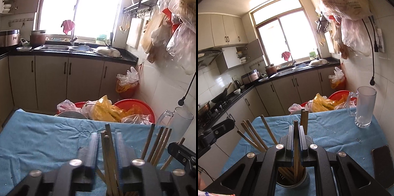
Is it the blue cloth near 32,142 or the point at 189,128 that's closer to the camera? -> The blue cloth near 32,142, I think.
Tell me the distance from the viewpoint to the point at 32,53. -> Estimated at 123.7 centimeters.
Roughly how far is the point at 52,66 from the blue cloth near 32,142 in the actual scene? -> About 109.2 centimeters.
I'd like the distance from the camera to the point at 43,8. -> Depth: 152.5 centimeters.
The point at 62,171 or the point at 117,28, farther from camera? -> The point at 117,28 is deeper.
What's the distance from my viewpoint to the point at 130,188? -> Roughly 6.4 centimeters from the viewpoint.
What's the range from the camera to the point at 52,66? -> 132.7 centimeters from the camera.
